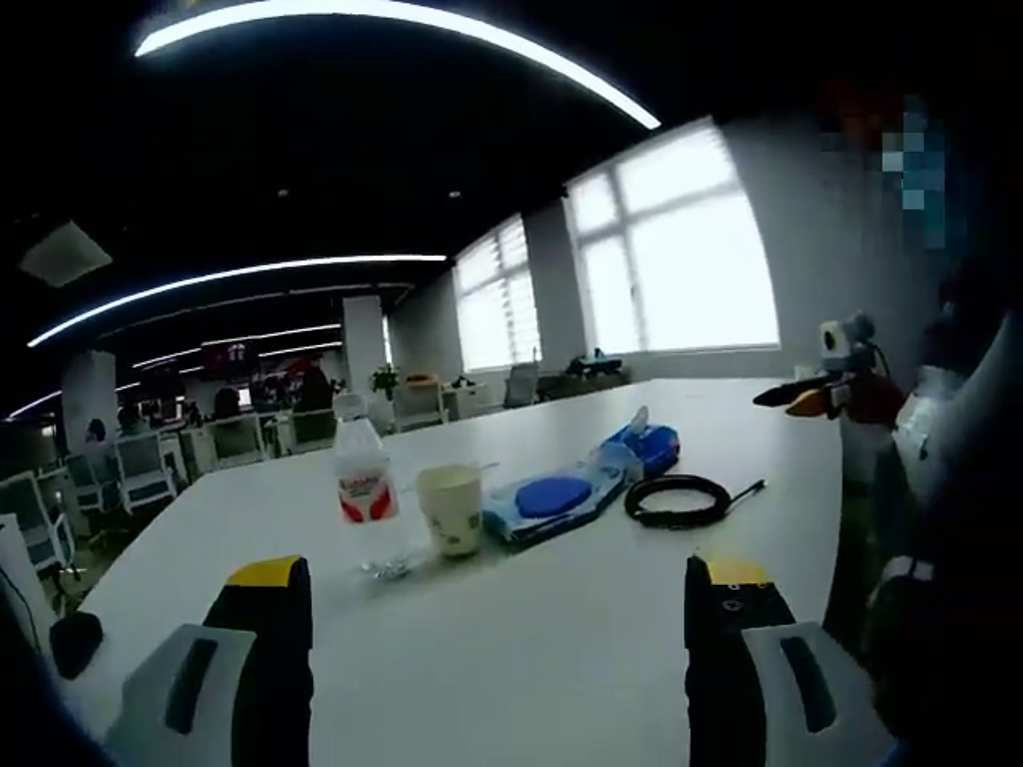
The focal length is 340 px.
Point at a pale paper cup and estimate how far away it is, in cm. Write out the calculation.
Pixel: (449, 510)
Edges: (422, 510), (480, 510)
Span in pixels = 480 − 422 = 58 px
Actual span ≈ 5.6 cm
Depth = focal length × actual span / span in pixels = 340 × 5.6 / 58 = 32.8 cm
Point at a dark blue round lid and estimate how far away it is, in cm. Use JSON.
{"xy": [553, 497], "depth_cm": 40.3}
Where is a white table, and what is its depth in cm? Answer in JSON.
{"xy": [608, 638], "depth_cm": 18.4}
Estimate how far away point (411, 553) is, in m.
0.334
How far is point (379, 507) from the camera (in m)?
0.278
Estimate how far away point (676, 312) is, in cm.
222.2
